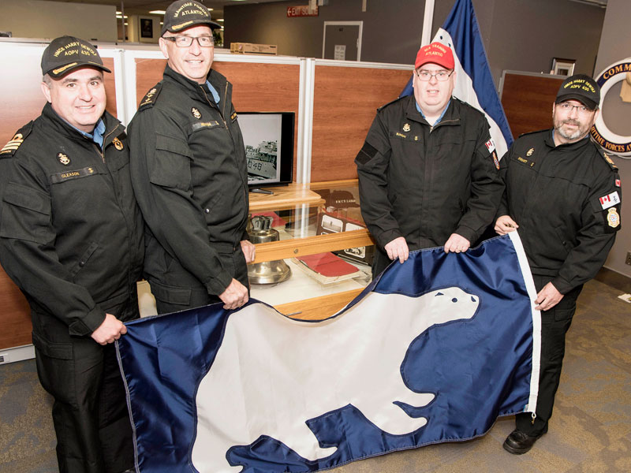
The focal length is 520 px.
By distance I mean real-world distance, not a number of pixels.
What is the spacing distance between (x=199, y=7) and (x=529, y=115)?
170 inches

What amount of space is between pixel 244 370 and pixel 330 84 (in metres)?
1.95

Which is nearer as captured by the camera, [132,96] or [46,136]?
[46,136]

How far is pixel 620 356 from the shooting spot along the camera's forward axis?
3247 millimetres

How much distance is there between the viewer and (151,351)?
1818 millimetres

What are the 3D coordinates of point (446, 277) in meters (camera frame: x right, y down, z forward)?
(0.55, 0.17, 2.23)

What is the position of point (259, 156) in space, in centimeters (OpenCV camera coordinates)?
(-32, -46, 298)

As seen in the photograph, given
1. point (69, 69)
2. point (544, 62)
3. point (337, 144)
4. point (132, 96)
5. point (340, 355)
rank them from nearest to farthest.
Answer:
1. point (69, 69)
2. point (340, 355)
3. point (132, 96)
4. point (337, 144)
5. point (544, 62)

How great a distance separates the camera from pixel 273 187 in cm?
310

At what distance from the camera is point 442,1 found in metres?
7.14

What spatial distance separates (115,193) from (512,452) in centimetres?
201

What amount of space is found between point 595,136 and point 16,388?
4.38 metres

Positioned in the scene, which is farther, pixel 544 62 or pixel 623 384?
pixel 544 62

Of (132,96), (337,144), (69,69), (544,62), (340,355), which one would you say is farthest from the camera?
(544,62)

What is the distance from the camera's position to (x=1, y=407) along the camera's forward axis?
250 cm

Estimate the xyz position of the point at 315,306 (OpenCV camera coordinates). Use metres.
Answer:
(0.00, 0.36, 2.71)

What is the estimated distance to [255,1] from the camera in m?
12.0

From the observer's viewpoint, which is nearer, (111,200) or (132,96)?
(111,200)

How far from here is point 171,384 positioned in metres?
1.86

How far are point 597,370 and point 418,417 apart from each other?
1485mm

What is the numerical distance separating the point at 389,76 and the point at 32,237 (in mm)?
2556

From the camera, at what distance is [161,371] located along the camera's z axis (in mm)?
1841

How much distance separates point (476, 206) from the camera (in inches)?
91.3
